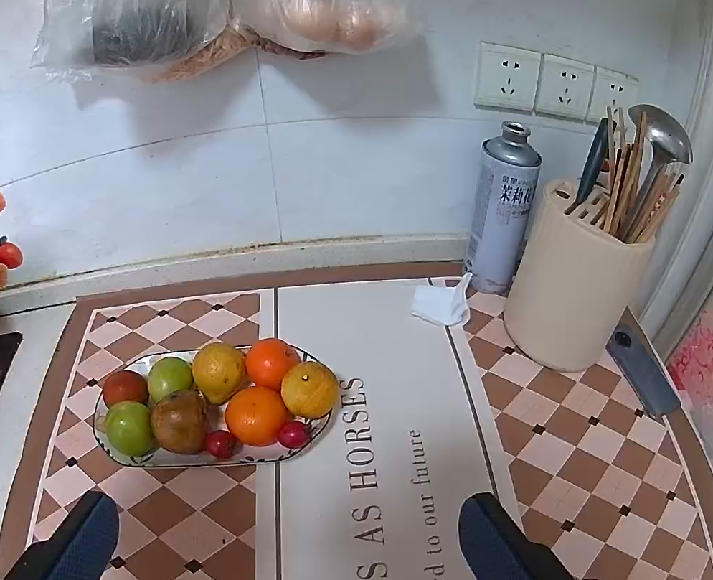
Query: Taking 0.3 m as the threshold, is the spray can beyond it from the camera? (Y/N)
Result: Y
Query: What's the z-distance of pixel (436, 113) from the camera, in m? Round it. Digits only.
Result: 0.54
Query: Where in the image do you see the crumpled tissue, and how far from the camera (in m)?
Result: (441, 306), 0.60 m
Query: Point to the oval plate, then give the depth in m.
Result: (107, 442), 0.40 m
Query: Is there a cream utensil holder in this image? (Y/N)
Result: Y
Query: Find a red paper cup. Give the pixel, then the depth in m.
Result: not visible
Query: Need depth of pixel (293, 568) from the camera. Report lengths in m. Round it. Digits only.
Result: 0.34
